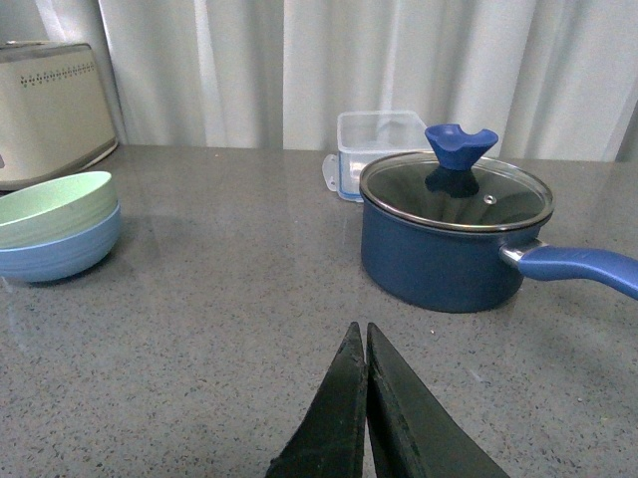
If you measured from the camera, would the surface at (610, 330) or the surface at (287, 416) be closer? The surface at (287, 416)
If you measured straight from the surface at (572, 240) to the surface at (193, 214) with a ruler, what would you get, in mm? 460mm
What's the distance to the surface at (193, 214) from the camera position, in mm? 509mm
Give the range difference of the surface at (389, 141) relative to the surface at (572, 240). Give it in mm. 252mm
